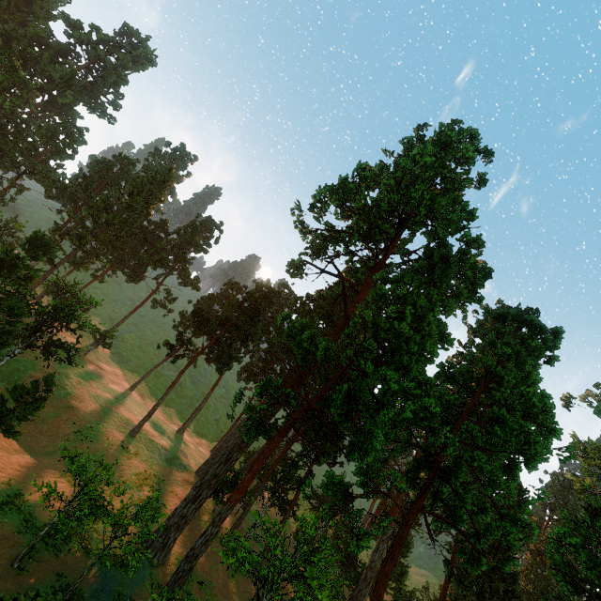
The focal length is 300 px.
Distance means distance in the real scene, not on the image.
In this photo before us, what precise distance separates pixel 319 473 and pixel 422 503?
71.2m

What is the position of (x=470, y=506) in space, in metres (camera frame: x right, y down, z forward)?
(9.46, 11.45, 16.69)

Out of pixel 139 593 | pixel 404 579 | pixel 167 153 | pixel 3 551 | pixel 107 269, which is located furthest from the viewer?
pixel 167 153

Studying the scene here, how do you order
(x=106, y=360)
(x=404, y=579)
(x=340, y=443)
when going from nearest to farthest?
(x=340, y=443) → (x=404, y=579) → (x=106, y=360)

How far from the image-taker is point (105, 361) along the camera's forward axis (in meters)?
48.5

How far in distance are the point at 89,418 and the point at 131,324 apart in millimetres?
44150

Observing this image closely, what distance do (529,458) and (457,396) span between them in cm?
613

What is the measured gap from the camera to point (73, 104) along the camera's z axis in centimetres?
6556

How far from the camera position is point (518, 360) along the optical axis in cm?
2047

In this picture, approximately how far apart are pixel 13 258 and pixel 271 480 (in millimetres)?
35822

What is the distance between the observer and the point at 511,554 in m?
33.5

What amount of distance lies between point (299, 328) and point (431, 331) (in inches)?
339

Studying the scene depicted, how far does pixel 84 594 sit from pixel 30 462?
517 inches

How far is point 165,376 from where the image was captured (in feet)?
197

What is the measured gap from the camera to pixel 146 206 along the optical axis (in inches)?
2190

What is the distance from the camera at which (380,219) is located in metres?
28.5

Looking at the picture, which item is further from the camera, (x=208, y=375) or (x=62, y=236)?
(x=208, y=375)

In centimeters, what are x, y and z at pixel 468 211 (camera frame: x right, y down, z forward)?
(1334, -706, 2391)

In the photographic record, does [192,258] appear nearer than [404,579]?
No

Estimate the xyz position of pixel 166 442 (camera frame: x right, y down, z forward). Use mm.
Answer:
(-16936, 18005, 38031)

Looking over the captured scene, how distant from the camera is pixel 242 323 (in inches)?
1582

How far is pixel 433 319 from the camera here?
18.5 meters

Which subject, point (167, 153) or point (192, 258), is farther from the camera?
point (167, 153)
